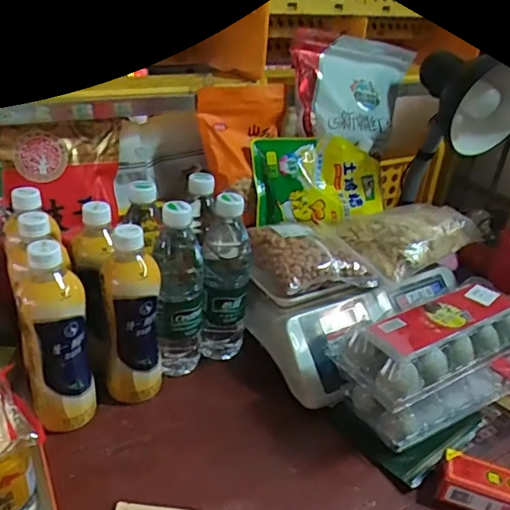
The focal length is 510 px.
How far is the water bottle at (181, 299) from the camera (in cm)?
58.8
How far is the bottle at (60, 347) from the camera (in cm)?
51.3
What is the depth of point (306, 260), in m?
0.623
